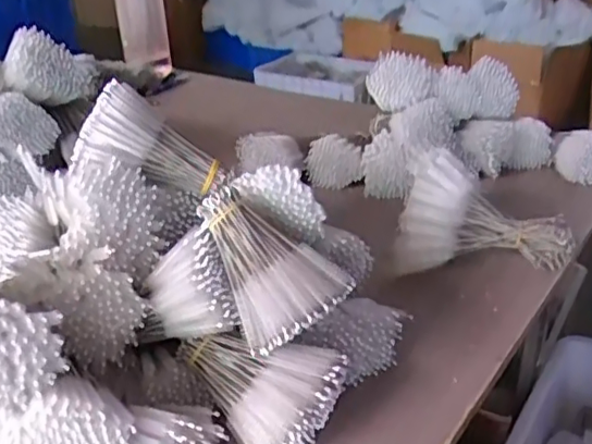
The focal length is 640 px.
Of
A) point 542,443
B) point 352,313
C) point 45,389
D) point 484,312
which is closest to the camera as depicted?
point 45,389

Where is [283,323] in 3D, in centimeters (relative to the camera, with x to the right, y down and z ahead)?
(-1.0, 8.1, 51.5)

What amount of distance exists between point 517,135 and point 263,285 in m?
0.59

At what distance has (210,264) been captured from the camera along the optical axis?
54.7 centimetres

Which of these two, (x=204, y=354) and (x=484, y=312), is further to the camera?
(x=484, y=312)

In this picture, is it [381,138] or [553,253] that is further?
[381,138]

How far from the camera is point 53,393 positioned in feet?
1.45

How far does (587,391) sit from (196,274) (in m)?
0.64

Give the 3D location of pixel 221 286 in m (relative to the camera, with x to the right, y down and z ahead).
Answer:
(-0.062, 0.054, 0.545)

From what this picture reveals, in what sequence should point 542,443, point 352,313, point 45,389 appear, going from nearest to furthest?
point 45,389, point 352,313, point 542,443

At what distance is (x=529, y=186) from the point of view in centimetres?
91.6

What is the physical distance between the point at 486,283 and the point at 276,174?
0.29 metres

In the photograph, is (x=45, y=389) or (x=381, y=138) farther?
(x=381, y=138)

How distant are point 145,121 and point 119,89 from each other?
0.04 meters

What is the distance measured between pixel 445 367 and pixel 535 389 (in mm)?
324

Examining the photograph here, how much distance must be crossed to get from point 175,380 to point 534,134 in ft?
2.20

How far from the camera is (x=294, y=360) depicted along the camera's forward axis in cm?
53.5

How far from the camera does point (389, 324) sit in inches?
24.11

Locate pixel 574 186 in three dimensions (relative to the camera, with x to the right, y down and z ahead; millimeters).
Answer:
(407, -52, 922)

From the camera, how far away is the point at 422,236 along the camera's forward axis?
723 mm

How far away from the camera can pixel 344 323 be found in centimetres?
58.8

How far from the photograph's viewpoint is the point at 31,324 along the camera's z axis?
1.462 ft

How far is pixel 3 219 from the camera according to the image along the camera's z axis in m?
0.66
